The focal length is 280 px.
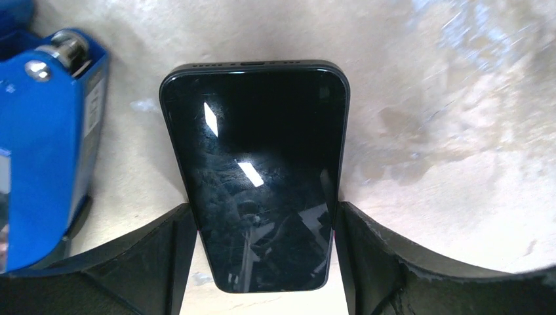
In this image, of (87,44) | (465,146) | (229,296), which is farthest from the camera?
(229,296)

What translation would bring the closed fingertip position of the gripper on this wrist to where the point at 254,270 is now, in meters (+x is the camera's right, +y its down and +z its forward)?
(-0.009, 0.040, 0.017)

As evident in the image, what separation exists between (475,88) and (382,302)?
0.09 meters

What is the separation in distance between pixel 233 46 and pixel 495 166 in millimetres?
135

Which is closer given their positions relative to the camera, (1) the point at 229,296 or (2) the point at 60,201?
(2) the point at 60,201

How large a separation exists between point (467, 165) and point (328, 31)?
0.315 feet

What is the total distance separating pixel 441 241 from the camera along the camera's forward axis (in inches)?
6.89

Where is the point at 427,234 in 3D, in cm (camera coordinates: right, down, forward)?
(8.8, 4.5, 17.0)

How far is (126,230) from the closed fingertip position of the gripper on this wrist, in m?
0.09

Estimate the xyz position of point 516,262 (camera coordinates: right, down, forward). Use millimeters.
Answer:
(162, 70, 192)

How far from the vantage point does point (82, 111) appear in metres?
0.09

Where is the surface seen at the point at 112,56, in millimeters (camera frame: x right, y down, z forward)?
(-61, -37, 101)

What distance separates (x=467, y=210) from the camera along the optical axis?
0.16 meters

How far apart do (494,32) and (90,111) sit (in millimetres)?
143

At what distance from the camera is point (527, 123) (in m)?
0.12

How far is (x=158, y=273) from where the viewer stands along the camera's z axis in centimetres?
9.7

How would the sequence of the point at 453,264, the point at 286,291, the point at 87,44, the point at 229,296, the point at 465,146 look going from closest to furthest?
the point at 453,264, the point at 87,44, the point at 465,146, the point at 286,291, the point at 229,296

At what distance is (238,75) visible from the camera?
10.1 cm

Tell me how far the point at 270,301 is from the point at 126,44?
0.20 metres

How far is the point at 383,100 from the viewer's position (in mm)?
114

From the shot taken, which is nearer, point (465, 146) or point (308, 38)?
point (308, 38)

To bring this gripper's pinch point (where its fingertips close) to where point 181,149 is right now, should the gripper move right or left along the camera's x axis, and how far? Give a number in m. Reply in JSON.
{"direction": "left", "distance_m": 0.035}

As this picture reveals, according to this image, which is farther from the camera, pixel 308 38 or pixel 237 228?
pixel 237 228

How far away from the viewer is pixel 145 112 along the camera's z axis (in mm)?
115

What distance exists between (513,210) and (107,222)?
23.0 centimetres

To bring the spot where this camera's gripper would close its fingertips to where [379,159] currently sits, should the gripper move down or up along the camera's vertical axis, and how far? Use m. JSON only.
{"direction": "up", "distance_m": 0.025}

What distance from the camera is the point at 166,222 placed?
0.11 meters
